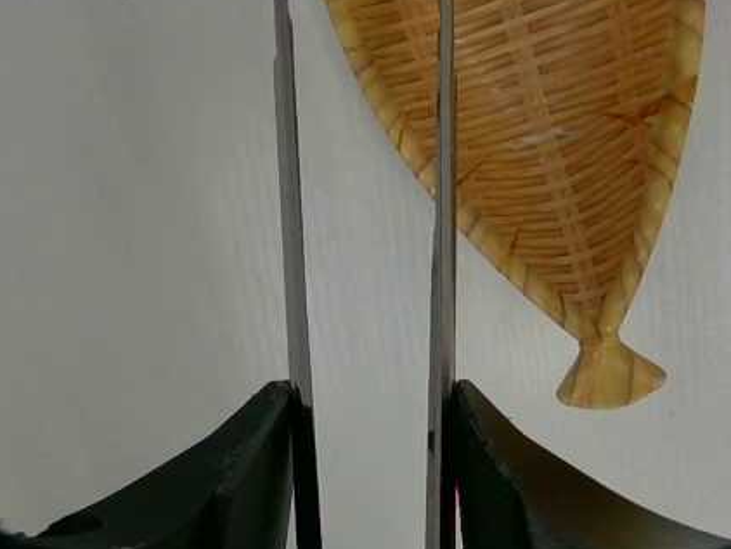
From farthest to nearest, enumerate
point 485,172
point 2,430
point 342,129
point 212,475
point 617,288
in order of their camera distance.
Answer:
1. point 2,430
2. point 342,129
3. point 485,172
4. point 617,288
5. point 212,475

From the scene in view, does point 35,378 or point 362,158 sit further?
point 35,378

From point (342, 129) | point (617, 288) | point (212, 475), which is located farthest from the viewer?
point (342, 129)

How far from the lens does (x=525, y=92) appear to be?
0.224 m

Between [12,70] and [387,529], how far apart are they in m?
0.252

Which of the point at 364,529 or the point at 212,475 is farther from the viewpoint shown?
the point at 364,529

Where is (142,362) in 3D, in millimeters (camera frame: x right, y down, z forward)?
(-101, 40, 304)

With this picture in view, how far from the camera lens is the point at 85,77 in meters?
0.272

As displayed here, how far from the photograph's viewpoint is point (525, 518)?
7.4 centimetres

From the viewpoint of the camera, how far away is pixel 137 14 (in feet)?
0.856

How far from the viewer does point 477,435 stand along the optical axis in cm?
10.8

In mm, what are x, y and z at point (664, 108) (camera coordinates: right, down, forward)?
(85, -47, 195)

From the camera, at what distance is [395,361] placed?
27.7cm

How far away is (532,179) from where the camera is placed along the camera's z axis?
22.2 centimetres

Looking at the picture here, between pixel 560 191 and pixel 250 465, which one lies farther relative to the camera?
pixel 560 191

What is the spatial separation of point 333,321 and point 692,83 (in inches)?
6.07

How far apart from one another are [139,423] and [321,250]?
12.7 cm

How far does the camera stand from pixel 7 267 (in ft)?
1.002

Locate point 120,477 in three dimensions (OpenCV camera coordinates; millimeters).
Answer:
(-120, 99, 326)

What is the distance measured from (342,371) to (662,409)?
128 millimetres

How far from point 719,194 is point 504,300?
8.3cm

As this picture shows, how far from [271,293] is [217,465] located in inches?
7.32

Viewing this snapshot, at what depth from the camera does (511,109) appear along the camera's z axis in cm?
22.6
